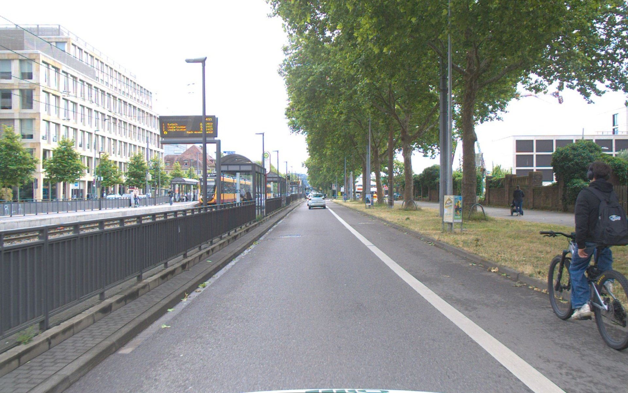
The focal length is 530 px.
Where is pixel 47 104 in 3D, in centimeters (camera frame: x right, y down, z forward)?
(-3671, -1145, 7151)

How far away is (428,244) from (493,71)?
47.0ft

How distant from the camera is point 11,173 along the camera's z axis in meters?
50.0

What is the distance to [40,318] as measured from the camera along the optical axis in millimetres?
4949

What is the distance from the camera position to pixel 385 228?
70.6 ft

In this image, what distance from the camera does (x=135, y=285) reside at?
7522 millimetres

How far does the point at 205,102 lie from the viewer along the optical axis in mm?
13731

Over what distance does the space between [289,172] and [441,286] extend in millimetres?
58520

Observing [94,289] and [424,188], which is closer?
[94,289]

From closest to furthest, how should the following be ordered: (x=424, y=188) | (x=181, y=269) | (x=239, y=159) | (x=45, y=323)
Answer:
(x=45, y=323), (x=181, y=269), (x=239, y=159), (x=424, y=188)

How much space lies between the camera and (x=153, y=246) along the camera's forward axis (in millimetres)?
8519

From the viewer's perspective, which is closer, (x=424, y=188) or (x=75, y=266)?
(x=75, y=266)

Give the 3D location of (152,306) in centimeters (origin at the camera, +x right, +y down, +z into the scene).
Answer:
(-214, 139, 680)

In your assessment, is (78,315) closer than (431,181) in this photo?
Yes

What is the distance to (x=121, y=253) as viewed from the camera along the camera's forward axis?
7113 millimetres

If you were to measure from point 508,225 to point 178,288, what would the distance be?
1491cm

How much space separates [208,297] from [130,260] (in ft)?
4.11

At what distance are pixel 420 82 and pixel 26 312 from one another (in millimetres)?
31281

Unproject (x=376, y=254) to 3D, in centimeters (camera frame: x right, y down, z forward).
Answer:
(142, 143, 1302)

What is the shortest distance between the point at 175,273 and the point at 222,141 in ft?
23.7

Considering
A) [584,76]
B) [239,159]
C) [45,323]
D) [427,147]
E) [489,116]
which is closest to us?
[45,323]

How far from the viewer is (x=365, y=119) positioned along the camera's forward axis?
48951 mm

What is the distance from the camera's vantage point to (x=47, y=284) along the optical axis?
5.02 m
